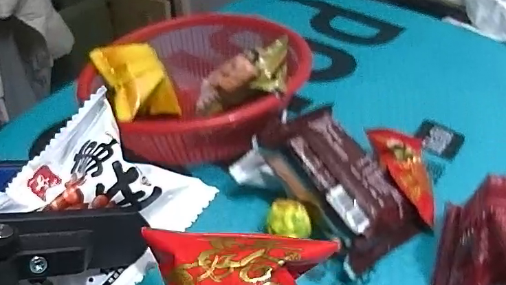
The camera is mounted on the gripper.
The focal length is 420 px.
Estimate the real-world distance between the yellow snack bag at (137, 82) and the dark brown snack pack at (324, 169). 16.6 centimetres
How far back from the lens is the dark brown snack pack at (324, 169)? 23.5 centimetres
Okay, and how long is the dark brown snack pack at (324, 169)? 9.6 centimetres
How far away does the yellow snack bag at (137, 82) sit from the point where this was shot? 31.2 centimetres
